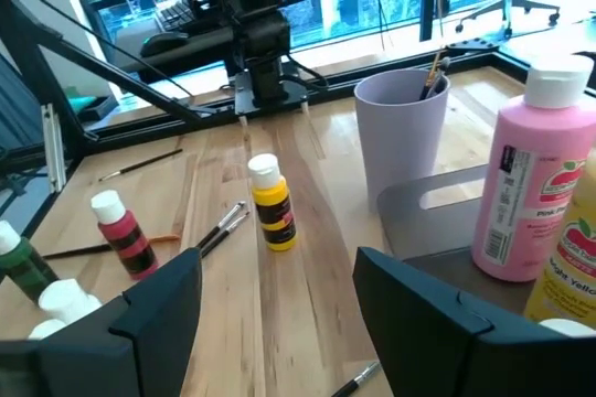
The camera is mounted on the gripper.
1. Can you confirm the jaws are lined up with the yellow-labelled bottle at (x=270, y=192) to within 0.02 metres?
nope
2. Tell me how much farther the gripper must advance to line up with the green bottle at (x=18, y=259). No need to be exact.
0.20 metres
3. Estimate the camera's range to the pale purple cup. No need to be exact.
0.28 metres
